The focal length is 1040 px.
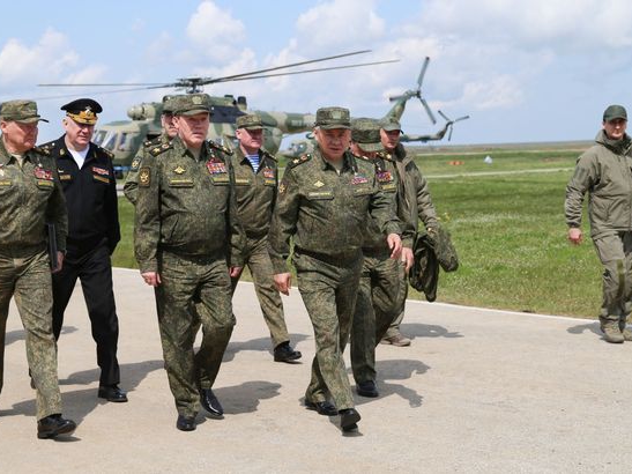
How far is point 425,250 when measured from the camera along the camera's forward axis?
911cm

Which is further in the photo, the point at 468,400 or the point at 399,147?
the point at 399,147

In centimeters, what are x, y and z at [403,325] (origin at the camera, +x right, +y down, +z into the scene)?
(85, 86, 1011)

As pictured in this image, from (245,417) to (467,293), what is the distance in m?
6.49

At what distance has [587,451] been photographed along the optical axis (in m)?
5.59

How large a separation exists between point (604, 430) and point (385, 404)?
1454mm

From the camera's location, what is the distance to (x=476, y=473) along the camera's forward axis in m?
5.20

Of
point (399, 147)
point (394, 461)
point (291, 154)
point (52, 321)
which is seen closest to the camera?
point (394, 461)

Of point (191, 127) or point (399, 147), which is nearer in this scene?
point (191, 127)

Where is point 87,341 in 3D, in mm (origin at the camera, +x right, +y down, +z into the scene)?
(-2055, 940, 9369)

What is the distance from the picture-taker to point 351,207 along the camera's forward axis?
250 inches

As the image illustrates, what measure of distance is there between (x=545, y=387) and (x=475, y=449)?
1677 millimetres

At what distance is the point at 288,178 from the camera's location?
6395 mm

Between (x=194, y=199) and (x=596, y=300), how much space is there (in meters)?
6.74

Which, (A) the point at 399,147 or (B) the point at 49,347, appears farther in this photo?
(A) the point at 399,147

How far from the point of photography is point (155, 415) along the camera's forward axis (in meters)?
6.57

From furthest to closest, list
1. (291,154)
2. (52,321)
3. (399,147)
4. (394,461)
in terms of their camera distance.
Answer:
(291,154), (399,147), (52,321), (394,461)

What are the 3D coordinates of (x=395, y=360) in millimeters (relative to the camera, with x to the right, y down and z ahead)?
(640, 988, 8364)

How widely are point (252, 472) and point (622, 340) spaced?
4610mm

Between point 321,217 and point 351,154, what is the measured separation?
51cm

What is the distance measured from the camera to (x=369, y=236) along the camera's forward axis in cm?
724

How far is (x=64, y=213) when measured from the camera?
21.0 feet

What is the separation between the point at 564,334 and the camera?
9303 millimetres
